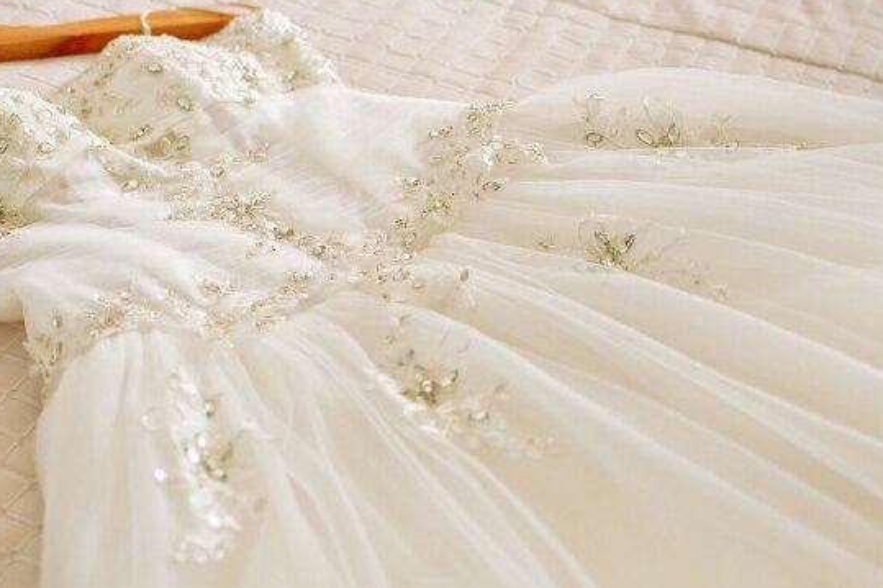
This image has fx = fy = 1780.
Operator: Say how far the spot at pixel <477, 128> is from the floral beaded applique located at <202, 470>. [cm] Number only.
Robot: 35.1
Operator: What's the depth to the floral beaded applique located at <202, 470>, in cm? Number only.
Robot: 99.8
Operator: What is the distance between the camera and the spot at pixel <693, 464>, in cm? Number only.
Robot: 94.0
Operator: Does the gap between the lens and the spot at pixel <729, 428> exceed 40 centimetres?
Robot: Yes
